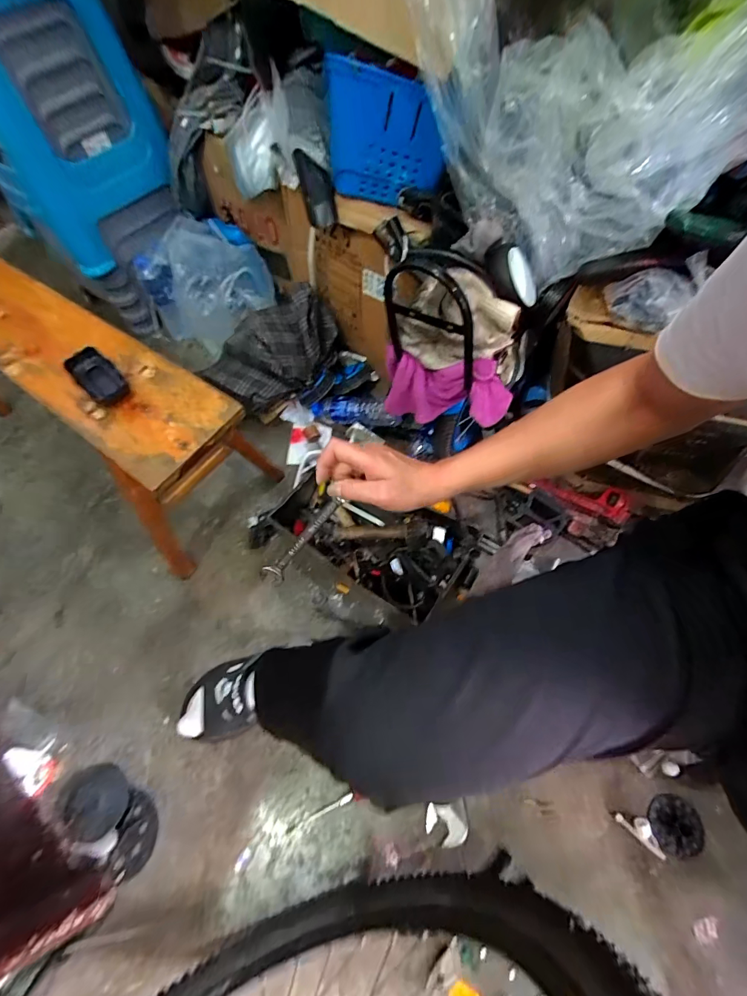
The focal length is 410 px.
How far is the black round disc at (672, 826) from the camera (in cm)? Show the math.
Endpoints: (675, 794), (675, 858)
Physical span ≈ 9.5 cm
Span in the image = 858 − 794 = 64 px
Distance = focal length × physical span ÷ span in the image = 410 × 9.5 ÷ 64 = 60.9 cm
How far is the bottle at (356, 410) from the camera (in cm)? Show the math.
Endpoints: (314, 417), (400, 417)
Physical span ≈ 19.8 cm
Span in the image = 400 − 314 = 86 px
Distance = focal length × physical span ÷ span in the image = 410 × 19.8 ÷ 86 = 94.4 cm
